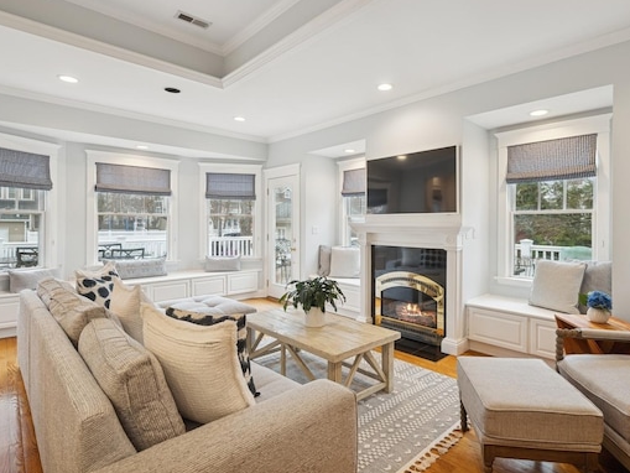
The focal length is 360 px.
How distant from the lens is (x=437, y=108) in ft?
11.5

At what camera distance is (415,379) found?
2918 millimetres

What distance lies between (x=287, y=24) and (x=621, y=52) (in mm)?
2462

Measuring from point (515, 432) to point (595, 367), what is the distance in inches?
29.6

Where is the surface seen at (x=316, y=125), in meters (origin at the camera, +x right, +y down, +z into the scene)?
(0.03, -1.53, 4.92)

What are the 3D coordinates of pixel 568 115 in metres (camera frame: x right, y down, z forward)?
(2.37, -1.12, 3.14)

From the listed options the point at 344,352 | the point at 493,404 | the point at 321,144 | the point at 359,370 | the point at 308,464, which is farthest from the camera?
the point at 321,144

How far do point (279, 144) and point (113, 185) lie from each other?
7.83 ft

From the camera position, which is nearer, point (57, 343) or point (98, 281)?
point (57, 343)

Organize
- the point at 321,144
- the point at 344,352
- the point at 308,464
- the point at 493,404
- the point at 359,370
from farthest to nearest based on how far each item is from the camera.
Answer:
the point at 321,144, the point at 359,370, the point at 344,352, the point at 493,404, the point at 308,464

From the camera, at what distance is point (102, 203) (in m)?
5.15

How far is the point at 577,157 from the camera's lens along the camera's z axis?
310cm

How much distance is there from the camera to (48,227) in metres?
4.62

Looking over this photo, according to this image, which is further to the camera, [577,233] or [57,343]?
[577,233]

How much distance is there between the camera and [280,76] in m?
3.28

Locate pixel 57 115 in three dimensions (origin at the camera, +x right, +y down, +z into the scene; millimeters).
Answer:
(-2826, -1341, 4168)

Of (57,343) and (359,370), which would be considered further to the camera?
(359,370)

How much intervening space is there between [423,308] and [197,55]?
3.35 meters

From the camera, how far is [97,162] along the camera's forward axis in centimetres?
501

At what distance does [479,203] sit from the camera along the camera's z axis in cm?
355

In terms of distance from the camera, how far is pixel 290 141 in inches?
215

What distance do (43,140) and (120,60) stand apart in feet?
7.47

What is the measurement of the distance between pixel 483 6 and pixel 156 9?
7.83 ft
